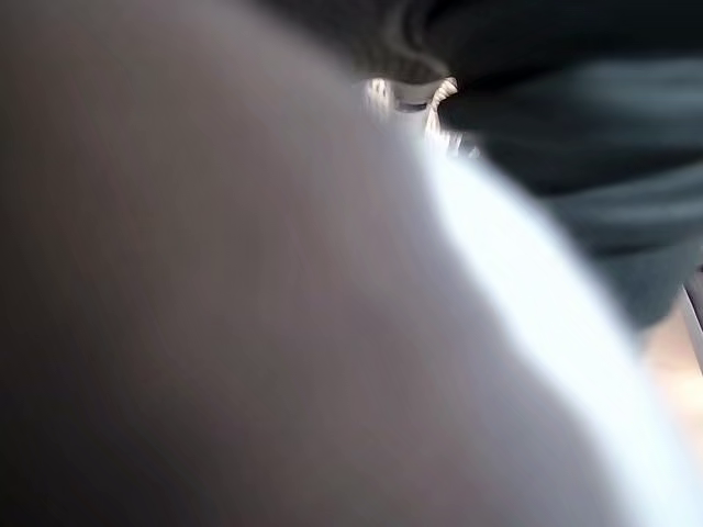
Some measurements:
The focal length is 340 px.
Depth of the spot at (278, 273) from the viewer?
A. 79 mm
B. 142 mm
A
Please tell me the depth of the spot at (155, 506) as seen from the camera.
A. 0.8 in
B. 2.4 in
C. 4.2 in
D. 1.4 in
B
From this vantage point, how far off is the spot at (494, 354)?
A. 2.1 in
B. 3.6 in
B
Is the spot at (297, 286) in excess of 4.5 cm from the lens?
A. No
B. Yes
B
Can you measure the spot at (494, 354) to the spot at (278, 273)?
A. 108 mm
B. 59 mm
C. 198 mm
B
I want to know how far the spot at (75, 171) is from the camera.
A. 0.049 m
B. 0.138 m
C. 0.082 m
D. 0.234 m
C
